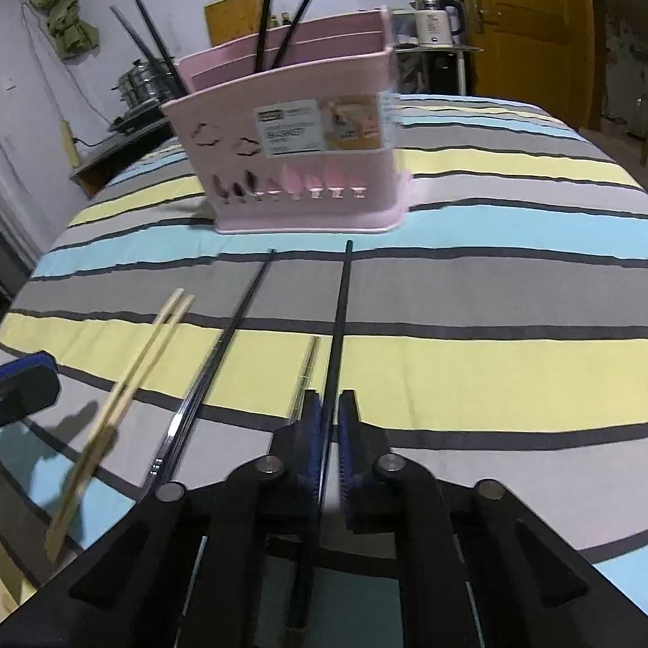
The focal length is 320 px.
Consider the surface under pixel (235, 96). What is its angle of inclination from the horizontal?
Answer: 85 degrees
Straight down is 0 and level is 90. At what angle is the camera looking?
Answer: 38 degrees
